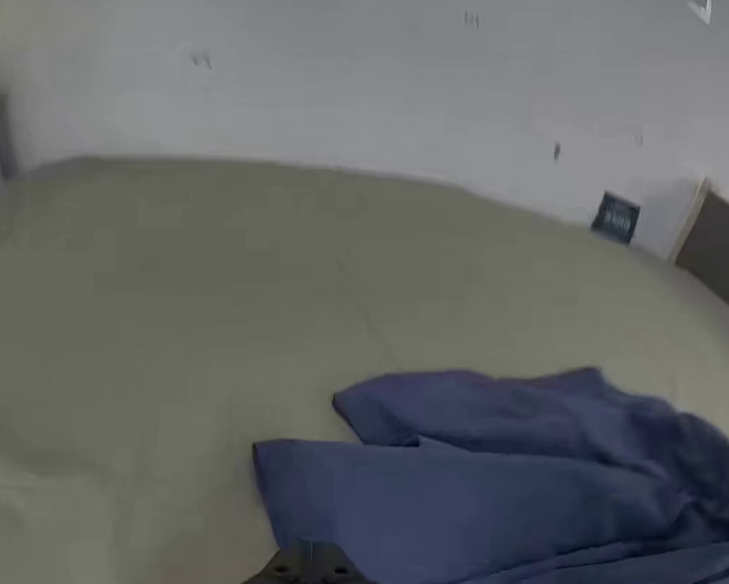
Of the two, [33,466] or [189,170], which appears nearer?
[33,466]

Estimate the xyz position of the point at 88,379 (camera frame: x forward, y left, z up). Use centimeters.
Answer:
(26.3, 22.9, -6.2)

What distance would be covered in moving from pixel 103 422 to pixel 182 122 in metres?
0.936

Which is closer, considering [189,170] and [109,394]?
[109,394]

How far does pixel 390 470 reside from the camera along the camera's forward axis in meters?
0.235

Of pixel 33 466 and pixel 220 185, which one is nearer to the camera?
pixel 33 466

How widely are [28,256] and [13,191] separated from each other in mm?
448

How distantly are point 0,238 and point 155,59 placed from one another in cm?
63.9

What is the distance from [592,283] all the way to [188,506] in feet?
2.458

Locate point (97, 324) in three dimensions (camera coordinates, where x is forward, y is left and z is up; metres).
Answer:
(0.322, 0.259, -0.020)

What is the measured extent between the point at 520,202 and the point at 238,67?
0.858 metres

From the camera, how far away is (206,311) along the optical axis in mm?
367

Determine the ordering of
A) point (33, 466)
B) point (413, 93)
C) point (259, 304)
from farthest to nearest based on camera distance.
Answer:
point (413, 93) → point (259, 304) → point (33, 466)

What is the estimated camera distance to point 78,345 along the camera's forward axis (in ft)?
0.961

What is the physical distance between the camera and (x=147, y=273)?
40.9 cm

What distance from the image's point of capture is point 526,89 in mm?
951

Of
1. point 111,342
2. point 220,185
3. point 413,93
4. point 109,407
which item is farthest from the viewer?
point 413,93

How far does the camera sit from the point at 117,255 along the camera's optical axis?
0.436 meters

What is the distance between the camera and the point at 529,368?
15.60 inches

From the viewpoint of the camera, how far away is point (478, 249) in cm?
66.0

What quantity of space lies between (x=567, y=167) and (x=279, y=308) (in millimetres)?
1059

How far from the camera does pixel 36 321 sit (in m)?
0.307

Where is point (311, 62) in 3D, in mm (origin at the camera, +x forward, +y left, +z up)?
(892, 112, 590)
